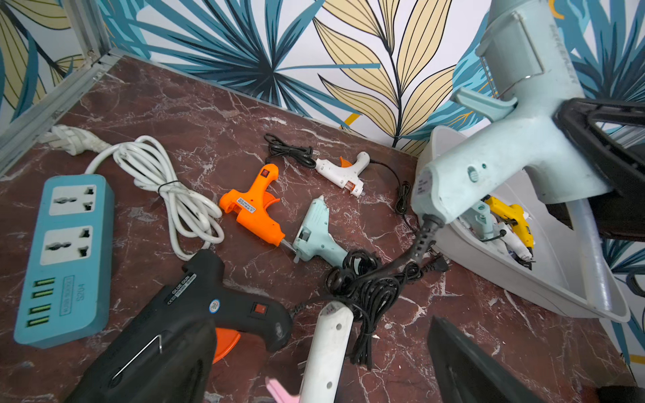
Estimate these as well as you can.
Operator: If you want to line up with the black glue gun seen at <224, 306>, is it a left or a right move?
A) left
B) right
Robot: A
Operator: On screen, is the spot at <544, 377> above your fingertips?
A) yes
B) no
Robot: B
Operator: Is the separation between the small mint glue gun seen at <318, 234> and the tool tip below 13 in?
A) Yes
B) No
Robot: A
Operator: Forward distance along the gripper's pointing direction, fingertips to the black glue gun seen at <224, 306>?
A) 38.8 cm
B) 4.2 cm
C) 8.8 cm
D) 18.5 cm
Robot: C
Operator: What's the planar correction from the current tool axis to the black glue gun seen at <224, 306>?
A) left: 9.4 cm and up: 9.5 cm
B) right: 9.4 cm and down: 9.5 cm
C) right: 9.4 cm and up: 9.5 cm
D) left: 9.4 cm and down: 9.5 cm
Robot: D
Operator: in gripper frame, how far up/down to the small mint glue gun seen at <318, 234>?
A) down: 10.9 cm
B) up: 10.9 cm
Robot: A
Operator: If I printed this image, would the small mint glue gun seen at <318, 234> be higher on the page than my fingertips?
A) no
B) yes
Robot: B
